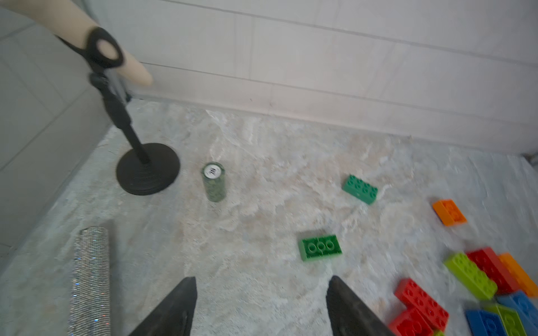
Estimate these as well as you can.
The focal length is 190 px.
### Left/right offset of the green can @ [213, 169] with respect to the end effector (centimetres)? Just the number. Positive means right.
-7.9

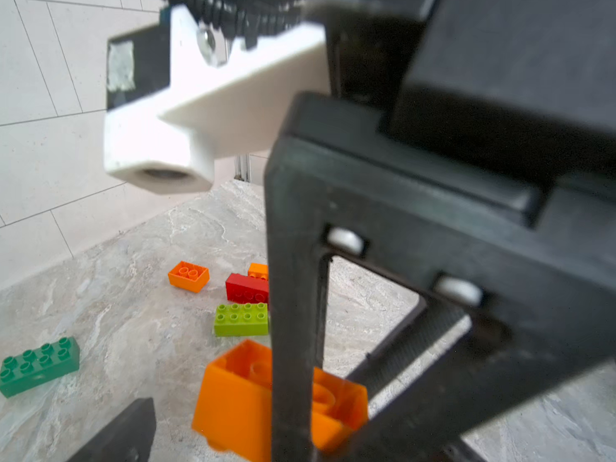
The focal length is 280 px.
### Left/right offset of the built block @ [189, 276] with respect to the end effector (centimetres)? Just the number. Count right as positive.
-12.0

